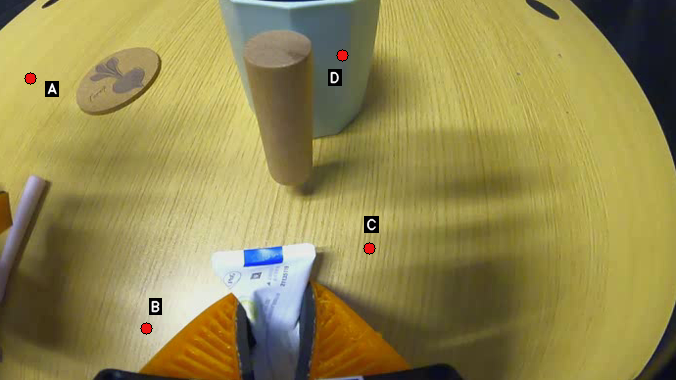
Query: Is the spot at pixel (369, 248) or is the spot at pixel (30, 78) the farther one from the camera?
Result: the spot at pixel (30, 78)
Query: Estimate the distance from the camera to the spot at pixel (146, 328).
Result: about 13 centimetres
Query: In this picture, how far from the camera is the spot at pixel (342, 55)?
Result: about 13 centimetres
